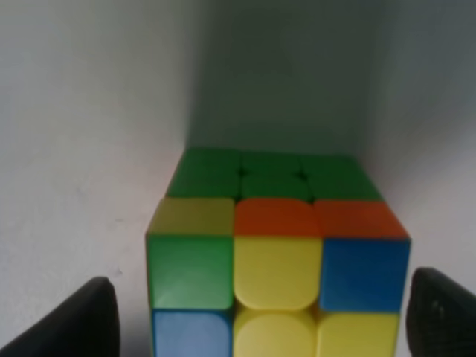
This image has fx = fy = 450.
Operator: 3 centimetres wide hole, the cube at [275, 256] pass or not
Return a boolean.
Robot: true
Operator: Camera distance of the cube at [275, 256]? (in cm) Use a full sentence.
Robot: The cube at [275, 256] lies at roughly 10 centimetres from the camera.
